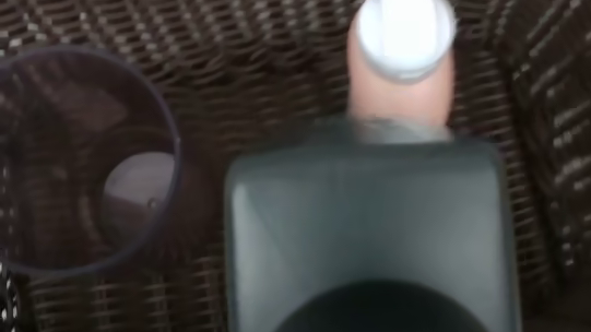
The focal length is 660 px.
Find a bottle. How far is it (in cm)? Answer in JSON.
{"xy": [404, 26], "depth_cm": 19.0}
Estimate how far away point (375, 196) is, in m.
0.090
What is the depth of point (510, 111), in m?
0.305
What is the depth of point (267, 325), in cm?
8.9
